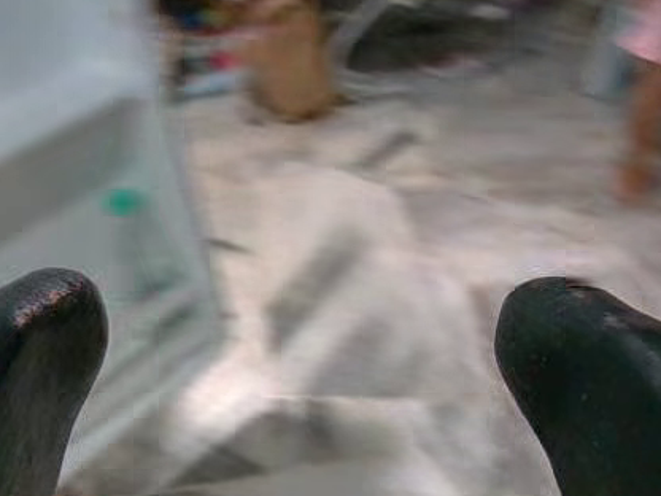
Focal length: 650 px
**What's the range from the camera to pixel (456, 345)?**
Approx. 43.4 inches.

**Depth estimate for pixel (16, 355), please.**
Approx. 2.7 inches.

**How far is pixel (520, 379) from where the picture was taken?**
Approx. 4.1 inches.

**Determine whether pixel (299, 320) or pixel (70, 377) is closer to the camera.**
Pixel (70, 377).

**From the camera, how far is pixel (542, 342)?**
Approx. 3.7 inches.

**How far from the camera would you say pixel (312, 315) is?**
Approx. 46.4 inches.

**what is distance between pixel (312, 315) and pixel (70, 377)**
Approx. 43.1 inches.

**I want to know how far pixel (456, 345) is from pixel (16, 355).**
Approx. 42.2 inches.

